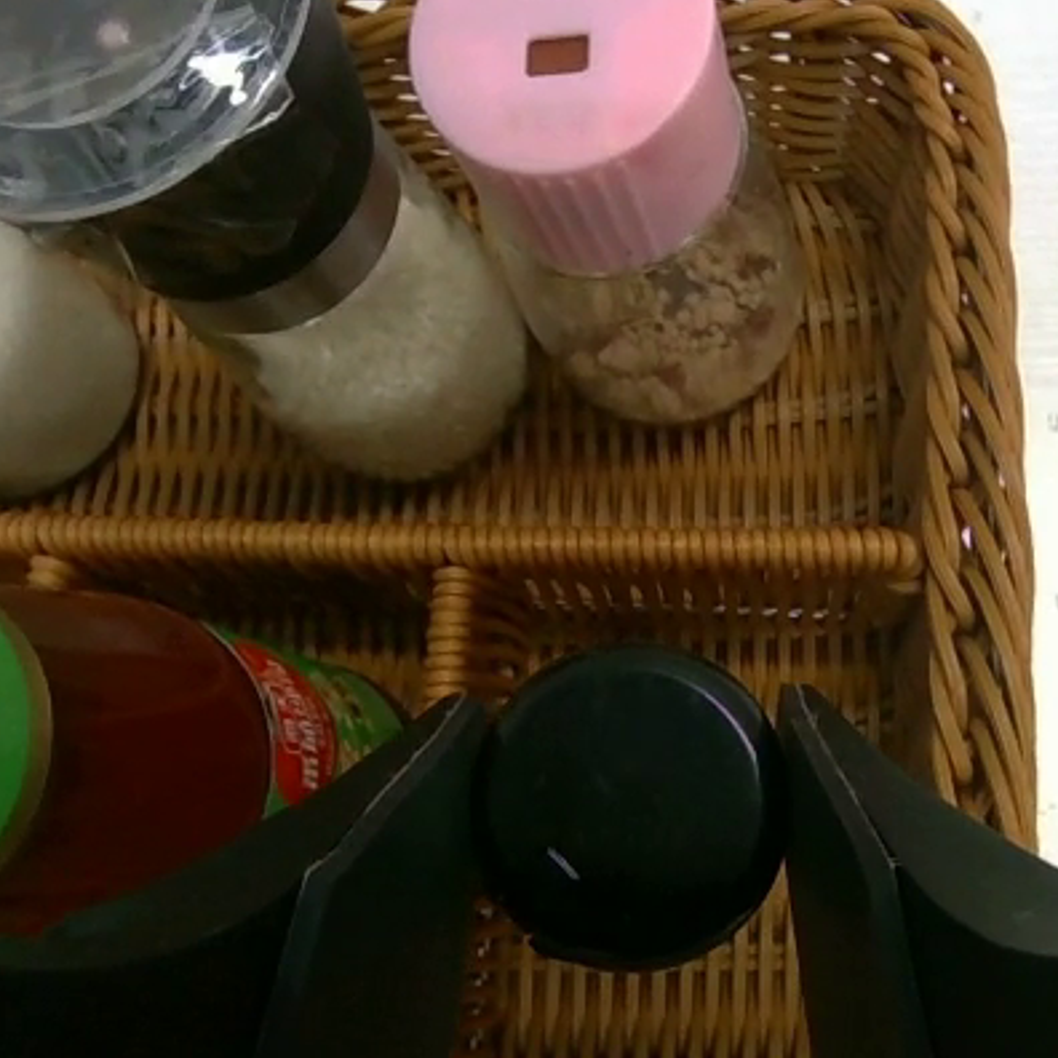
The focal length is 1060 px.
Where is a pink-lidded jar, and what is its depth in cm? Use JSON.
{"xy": [570, 60], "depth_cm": 15.1}
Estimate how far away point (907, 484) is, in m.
0.216
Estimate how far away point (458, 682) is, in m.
0.195
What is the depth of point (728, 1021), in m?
0.222
